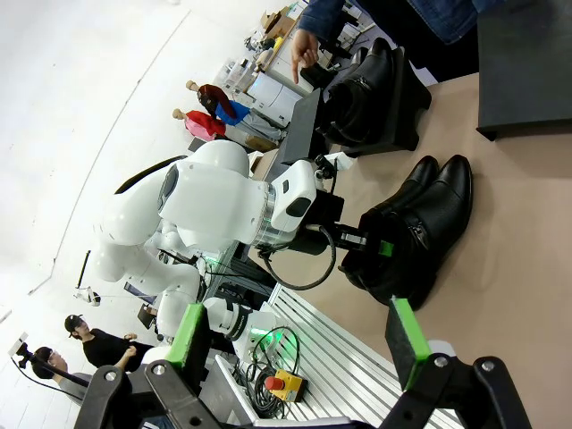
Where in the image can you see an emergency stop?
(x=283, y=383)
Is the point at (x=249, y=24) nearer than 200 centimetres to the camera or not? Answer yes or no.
No.
